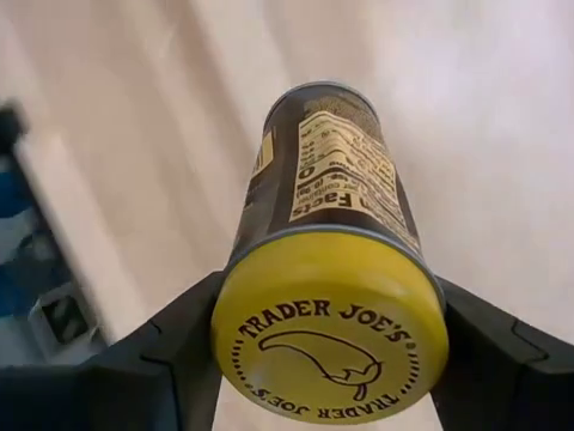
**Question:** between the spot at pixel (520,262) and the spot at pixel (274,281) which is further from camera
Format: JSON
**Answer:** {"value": "spot at pixel (520,262)"}

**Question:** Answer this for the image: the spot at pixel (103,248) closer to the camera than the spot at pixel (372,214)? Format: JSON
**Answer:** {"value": false}

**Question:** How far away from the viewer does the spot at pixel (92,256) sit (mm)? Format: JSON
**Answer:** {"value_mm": 314}

